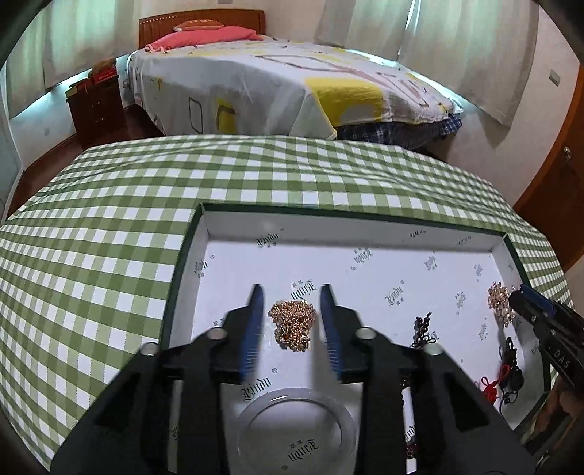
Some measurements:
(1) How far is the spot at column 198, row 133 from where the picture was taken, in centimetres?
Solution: 58.0 centimetres.
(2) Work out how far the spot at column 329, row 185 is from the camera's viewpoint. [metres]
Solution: 0.220 metres.
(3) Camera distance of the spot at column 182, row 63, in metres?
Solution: 0.498 metres.
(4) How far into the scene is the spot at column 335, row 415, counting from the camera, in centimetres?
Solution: 9.7 centimetres.
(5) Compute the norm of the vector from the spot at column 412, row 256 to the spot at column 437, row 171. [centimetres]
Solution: 26.3 centimetres.
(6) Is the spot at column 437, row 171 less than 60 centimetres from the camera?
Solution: Yes.
